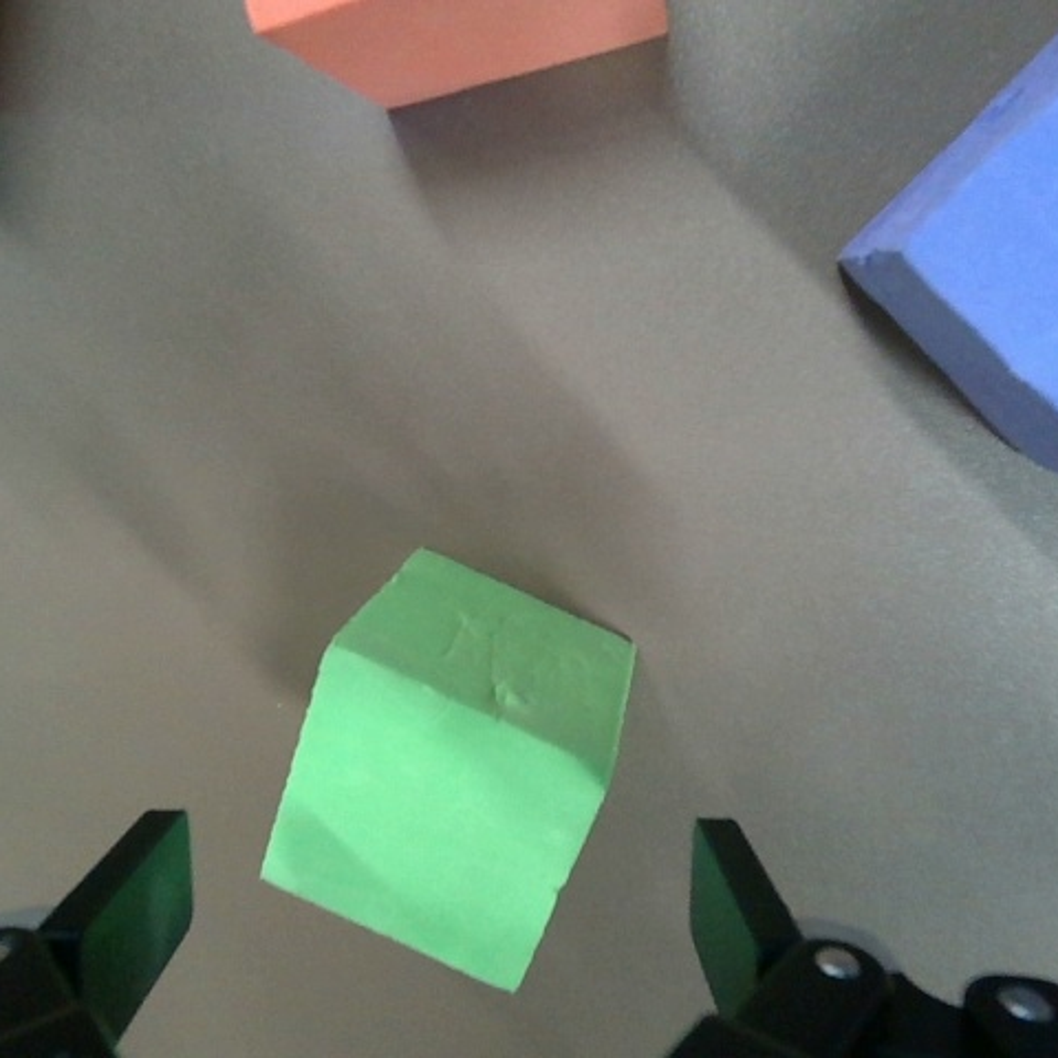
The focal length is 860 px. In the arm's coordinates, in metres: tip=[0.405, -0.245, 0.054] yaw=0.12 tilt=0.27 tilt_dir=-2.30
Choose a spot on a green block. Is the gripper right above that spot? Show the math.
Green block: at (461, 728)
Spot straight below the gripper: (447, 849)
Error right in the picture ~ 0.004 m
Error up in the picture ~ 0.027 m
Picture right, in the arm's axes = (cos(yaw), sin(yaw)) = (cos(0.12), sin(0.12)) = (0.993, 0.120)
Picture up, in the arm's axes = (-sin(yaw), cos(yaw)) = (-0.120, 0.993)
Move = error right * picture right + error up * picture up = 0.004 * (0.993, 0.120) + 0.027 * (-0.120, 0.993) = (0.001, 0.027) m
New position = tip + move = (0.405, -0.245) + (0.001, 0.027) = (0.406, -0.218) m
Distance to move = sqrt(0.001**2 + 0.027**2) = 0.027 m
Lined up (within 0.02 m)? 0.027 >= 0.02, so no
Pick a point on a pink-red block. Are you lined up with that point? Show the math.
Pink-red block: at (404, 54)
Spot straight below the gripper: (447, 849)
Error right in the picture ~ -0.009 m
Error up in the picture ~ 0.148 m
Picture right, in the arm's axes = (cos(yaw), sin(yaw)) = (cos(0.12), sin(0.12)) = (0.993, 0.120)
Picture up, in the arm's axes = (-sin(yaw), cos(yaw)) = (-0.120, 0.993)
Move = error right * picture right + error up * picture up = -0.009 * (0.993, 0.120) + 0.148 * (-0.120, 0.993) = (-0.027, 0.146) m
New position = tip + move = (0.405, -0.245) + (-0.027, 0.146) = (0.378, -0.099) m
Distance to move = sqrt((-0.027)**2 + 0.146**2) = 0.148 m
Lined up (within 0.02 m)? 0.148 >= 0.02, so no
